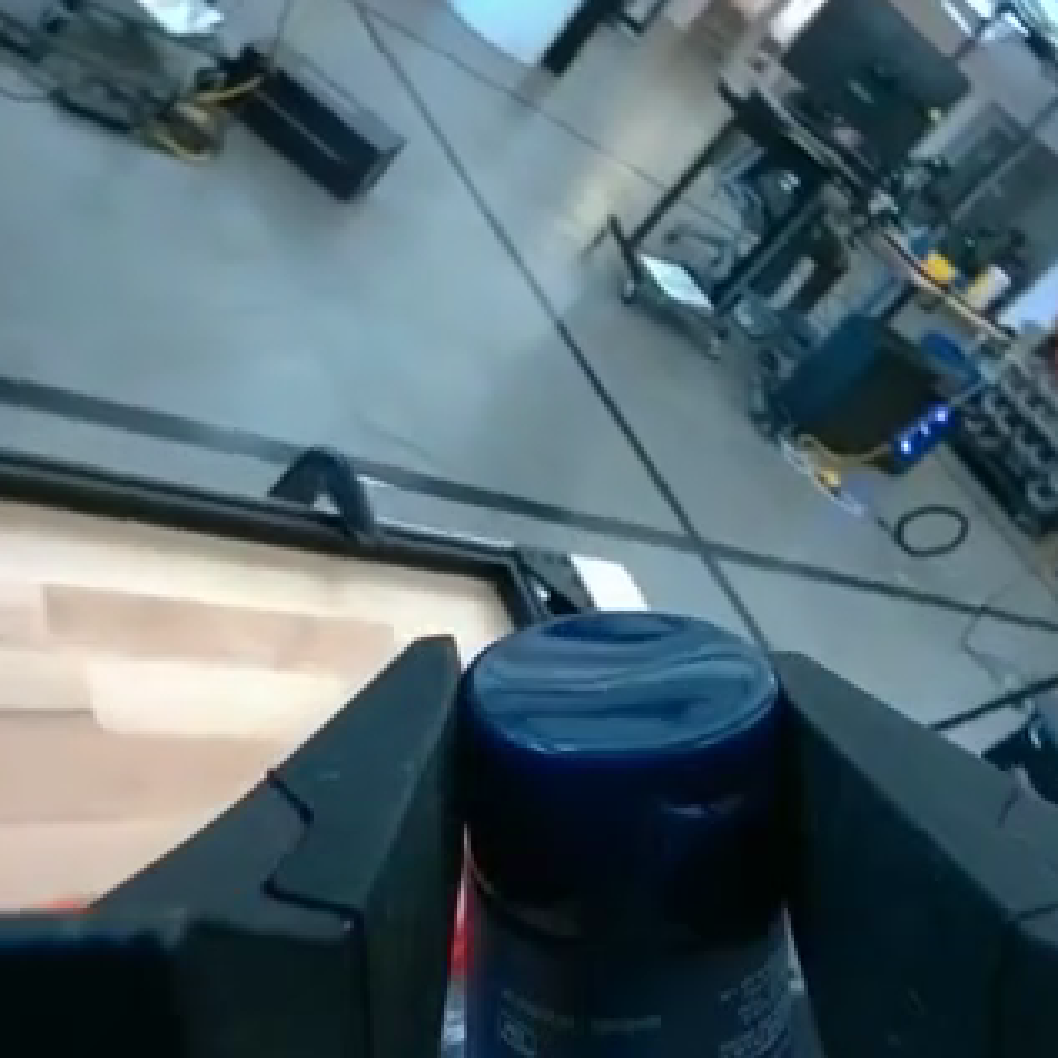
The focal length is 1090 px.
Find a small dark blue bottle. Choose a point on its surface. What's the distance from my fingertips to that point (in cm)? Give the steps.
Where the fingertips would meet: at (610, 692), depth: about 11.0 cm
Small dark blue bottle: at (629, 959), depth: about 9.0 cm
Ahead = object depth - fingertip depth = 9.0 - 11.0 = -2.0 cm
Right of the fingertips: about 0.0 cm
Down from the fingertips: about 1.9 cm
Straight-line distance = sqrt(ahead^2 + right^2 + down^2) = sqrt((-2.0)^2 + 0.0^2 + 1.9^2) = 2.8 cm
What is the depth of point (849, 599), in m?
4.00
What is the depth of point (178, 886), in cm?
6.1
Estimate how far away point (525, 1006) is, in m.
0.09
